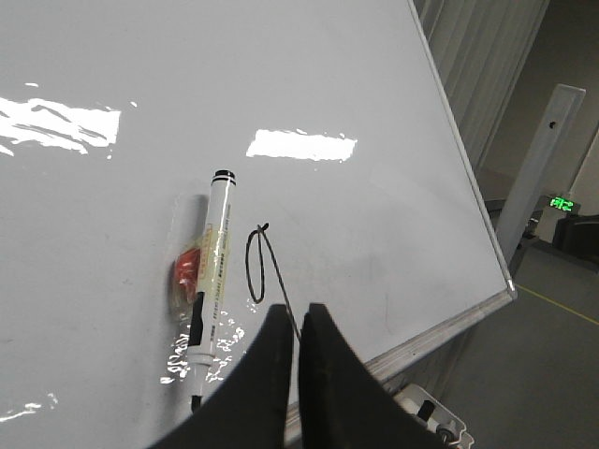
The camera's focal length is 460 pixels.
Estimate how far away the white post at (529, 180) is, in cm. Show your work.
True span ≈ 24.8 cm
Endpoints: (500, 245), (572, 86)
Span in pixels = √((572 - 500)² + (245 - 86)²) = 175 px
Distance from the camera = focal length × true span / span in pixels = 460 × 24.8 / 175 = 65.2 cm
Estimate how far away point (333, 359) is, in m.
0.09
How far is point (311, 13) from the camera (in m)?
0.48
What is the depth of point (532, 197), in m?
0.69
